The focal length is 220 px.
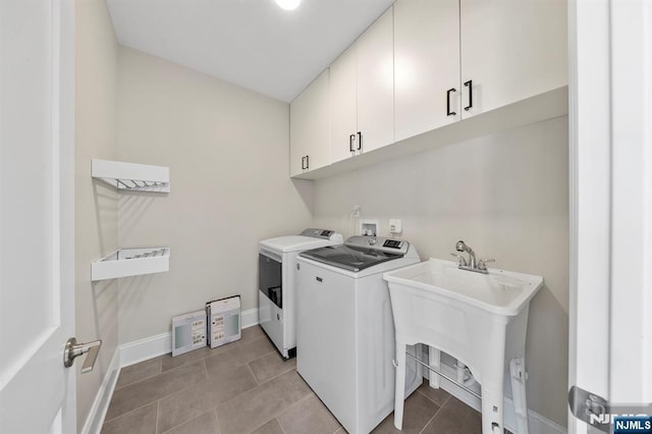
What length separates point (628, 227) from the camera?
0.34 metres

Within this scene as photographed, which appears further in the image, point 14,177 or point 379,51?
point 379,51

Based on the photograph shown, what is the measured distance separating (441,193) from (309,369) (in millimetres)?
1545

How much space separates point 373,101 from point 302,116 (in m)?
1.05

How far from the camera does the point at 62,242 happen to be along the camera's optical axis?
0.52m

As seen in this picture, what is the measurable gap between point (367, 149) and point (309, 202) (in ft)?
4.45

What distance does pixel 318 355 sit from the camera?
4.59ft

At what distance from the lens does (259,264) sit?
2.34 meters

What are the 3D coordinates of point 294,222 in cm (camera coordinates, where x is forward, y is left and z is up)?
(264, 38, -7)

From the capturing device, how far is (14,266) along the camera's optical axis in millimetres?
361

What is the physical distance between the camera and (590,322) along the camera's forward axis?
1.22 feet

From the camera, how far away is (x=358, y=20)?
4.89 ft

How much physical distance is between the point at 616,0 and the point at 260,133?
243 cm

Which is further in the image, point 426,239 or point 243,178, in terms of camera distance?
point 243,178

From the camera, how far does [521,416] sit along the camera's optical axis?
3.44ft

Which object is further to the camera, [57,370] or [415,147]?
[415,147]

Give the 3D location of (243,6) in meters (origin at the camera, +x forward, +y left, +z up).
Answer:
(1.40, 0.53, 1.37)

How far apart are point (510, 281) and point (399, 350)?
719mm

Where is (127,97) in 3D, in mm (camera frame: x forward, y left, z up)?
(1747, 1609, 972)

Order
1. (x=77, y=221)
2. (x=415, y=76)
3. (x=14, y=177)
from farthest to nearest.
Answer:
(x=415, y=76) > (x=77, y=221) > (x=14, y=177)

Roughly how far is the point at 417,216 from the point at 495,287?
66 cm

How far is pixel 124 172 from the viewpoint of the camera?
127 cm

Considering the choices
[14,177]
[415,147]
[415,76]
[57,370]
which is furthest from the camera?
[415,147]
